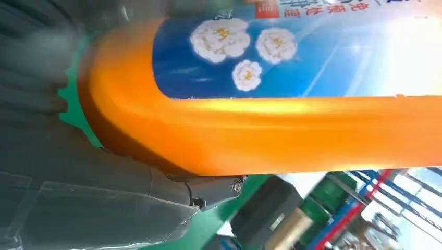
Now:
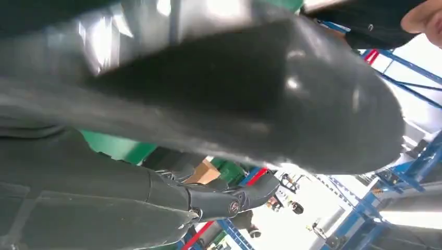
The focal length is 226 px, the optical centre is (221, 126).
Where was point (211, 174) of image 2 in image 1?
[306, 221]
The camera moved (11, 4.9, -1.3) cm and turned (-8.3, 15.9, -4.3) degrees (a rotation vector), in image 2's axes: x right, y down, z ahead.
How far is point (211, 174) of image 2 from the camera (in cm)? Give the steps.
Match in image 1: (306, 221)
Lens distortion: small
Without the rotation = (306, 221) rotated by (8.3, -15.9, 4.3) degrees = (232, 183)
Parallax in x = 232 - 211 = 21 px
Pixels from centre = 232 - 221 = 11 px
Depth = (focal length · move right - pixels from centre · move ahead) / parallax = (226 · 11 - 11 · (-1.3)) / 21 = (2486 - (-14.3)) / 21 = 2500.3 / 21 = 119.1 cm
